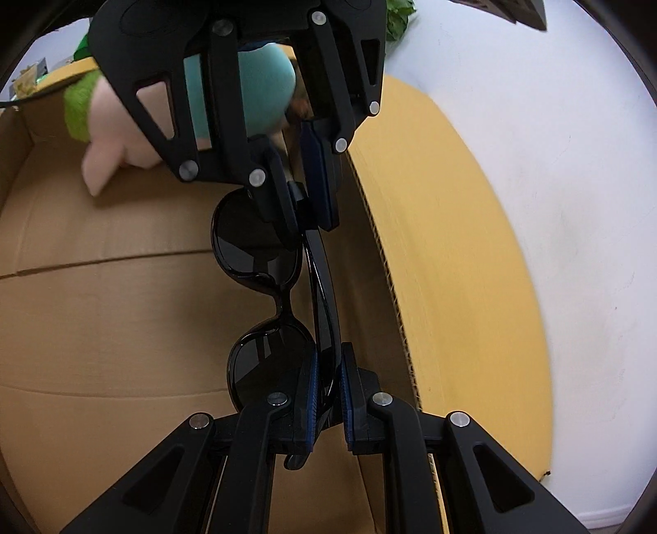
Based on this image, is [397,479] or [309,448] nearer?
[397,479]

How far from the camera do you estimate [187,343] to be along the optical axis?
15.7 centimetres

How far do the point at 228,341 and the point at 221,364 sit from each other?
0.02 m

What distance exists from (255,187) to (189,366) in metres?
0.13

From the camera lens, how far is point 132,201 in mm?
167

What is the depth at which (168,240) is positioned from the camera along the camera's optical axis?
17.3 cm

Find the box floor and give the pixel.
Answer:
(103,329)

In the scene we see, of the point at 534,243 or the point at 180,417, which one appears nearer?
the point at 180,417

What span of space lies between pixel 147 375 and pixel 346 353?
0.14 metres

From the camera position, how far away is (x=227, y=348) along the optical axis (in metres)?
0.17

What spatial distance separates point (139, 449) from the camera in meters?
0.11

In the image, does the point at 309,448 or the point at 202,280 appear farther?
the point at 202,280

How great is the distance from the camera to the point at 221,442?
0.203 ft

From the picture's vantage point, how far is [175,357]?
0.493ft

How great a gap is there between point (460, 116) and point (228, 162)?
71.5 centimetres

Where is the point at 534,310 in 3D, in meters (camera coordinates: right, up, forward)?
(0.440, -0.058, 0.394)

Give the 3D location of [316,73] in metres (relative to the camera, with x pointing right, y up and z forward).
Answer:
(-0.003, 0.083, 0.075)

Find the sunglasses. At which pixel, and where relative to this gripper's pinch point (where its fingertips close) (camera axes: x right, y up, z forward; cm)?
(263, 255), offset (-3.4, 5.1, 0.3)

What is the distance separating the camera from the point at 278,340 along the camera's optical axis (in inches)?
5.20
